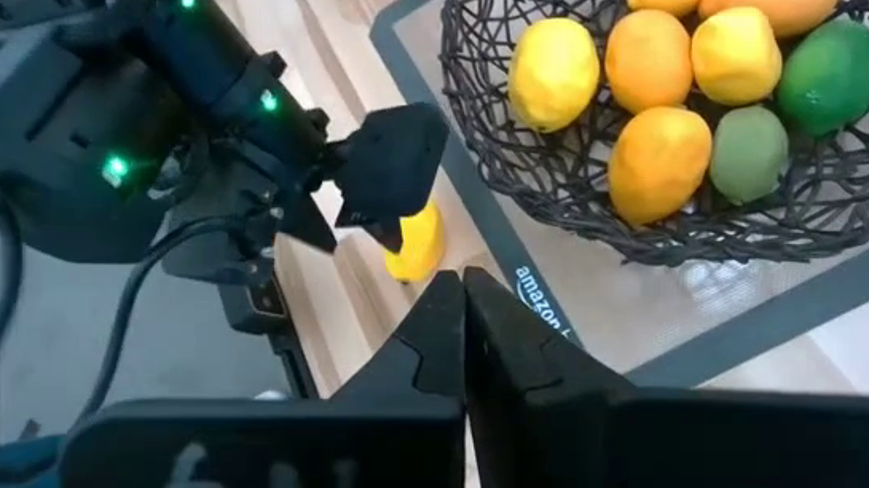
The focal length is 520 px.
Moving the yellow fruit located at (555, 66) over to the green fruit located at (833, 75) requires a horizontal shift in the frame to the right.
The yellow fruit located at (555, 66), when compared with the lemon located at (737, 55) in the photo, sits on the left.
